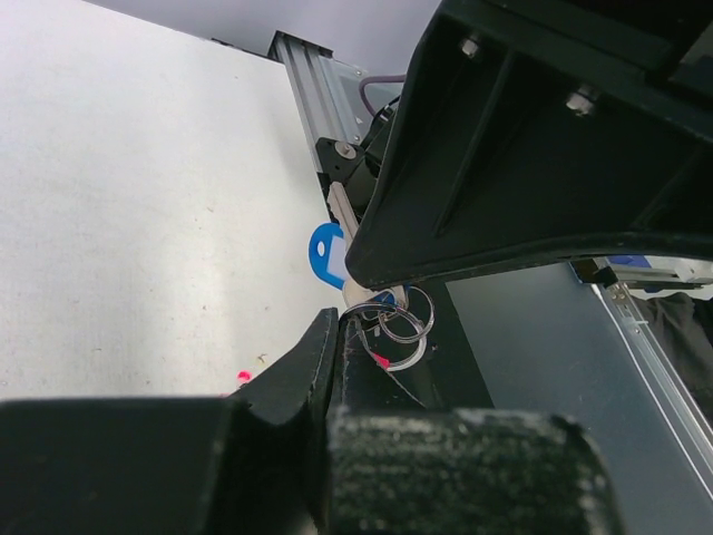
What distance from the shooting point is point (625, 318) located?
2.266ft

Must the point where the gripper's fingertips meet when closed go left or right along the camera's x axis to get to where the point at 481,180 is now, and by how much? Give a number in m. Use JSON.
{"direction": "right", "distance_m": 0.035}

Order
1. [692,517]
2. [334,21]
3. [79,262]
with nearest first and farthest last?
[79,262] → [692,517] → [334,21]

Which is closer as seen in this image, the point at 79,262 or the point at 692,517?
the point at 79,262

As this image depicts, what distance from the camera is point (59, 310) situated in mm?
293

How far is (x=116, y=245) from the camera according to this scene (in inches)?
13.29

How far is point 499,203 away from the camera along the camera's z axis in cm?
10.2

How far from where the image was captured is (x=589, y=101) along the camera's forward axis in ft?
0.28

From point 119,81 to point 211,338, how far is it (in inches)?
11.11

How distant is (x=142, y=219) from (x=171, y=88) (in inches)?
7.10

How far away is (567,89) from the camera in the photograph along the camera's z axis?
0.289 ft

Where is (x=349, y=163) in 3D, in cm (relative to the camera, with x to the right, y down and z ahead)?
(-0.6, -13.2, 53.0)

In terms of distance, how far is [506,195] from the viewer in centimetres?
10.1

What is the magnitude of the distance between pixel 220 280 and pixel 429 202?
28.7 centimetres

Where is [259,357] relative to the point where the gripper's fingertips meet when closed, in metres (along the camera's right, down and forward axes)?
(-0.071, 0.050, 0.199)

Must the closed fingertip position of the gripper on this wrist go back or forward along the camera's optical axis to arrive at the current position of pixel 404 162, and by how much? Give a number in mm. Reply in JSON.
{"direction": "back", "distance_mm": 34}

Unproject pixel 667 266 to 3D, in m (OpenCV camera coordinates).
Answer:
(0.609, -0.011, 0.841)

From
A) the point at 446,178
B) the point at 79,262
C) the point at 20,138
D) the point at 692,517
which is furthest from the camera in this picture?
the point at 692,517

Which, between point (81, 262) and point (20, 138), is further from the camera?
point (20, 138)

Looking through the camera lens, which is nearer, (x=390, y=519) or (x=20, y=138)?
(x=390, y=519)

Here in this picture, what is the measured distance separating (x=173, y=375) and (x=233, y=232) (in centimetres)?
14.4

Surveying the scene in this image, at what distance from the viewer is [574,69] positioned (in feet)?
0.27

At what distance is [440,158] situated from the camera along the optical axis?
4.32 inches

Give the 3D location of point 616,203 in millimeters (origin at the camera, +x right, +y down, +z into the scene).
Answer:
(52, -14, 86)

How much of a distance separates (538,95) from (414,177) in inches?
1.40

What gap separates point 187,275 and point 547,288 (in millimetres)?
493

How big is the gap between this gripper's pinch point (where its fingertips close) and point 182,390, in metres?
0.21
